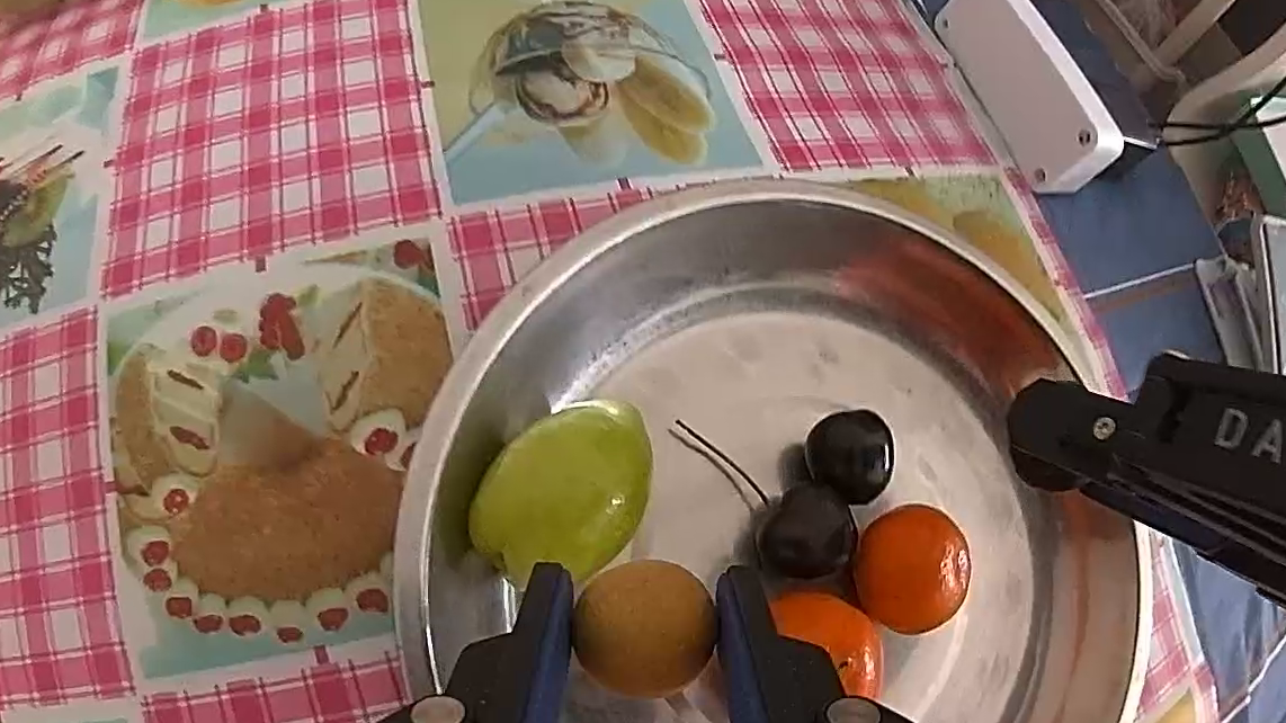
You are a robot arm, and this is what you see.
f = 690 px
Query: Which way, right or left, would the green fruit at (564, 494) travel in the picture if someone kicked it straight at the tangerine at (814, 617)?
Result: right
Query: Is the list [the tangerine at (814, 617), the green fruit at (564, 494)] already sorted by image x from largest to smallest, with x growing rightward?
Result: yes
